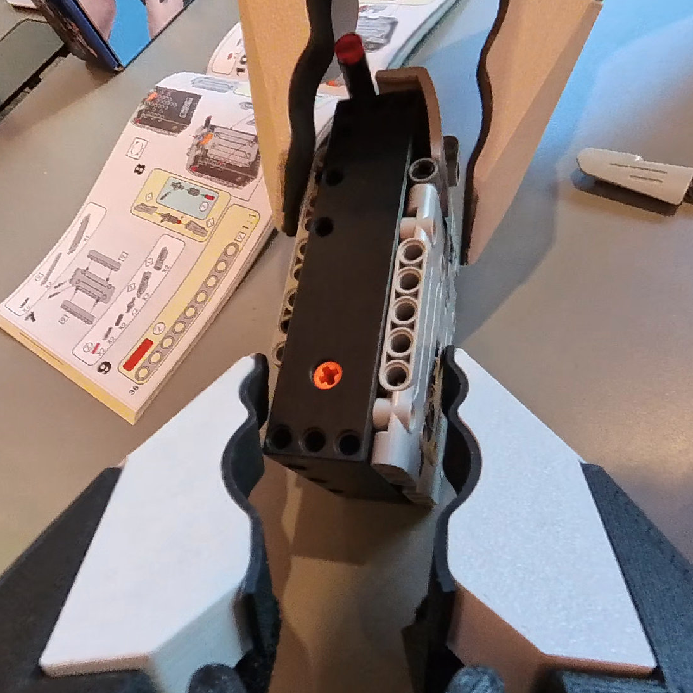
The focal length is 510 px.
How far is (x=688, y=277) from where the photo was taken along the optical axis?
16.3 centimetres

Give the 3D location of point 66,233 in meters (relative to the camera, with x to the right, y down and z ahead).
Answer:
(-0.149, -0.057, 0.285)

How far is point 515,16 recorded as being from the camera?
0.412 feet

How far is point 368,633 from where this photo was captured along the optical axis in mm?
137

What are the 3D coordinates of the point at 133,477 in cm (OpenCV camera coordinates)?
(-3.7, 2.4, 8.9)

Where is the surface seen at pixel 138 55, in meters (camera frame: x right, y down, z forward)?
(-0.139, -0.190, 0.371)

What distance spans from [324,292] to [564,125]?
5.76 inches

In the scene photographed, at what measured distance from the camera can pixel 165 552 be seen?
0.242 feet

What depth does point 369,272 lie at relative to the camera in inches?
4.96

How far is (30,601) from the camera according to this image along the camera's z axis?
2.63 inches

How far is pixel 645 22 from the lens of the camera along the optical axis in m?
0.229

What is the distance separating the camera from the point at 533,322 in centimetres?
17.2

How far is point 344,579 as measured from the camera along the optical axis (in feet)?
0.482
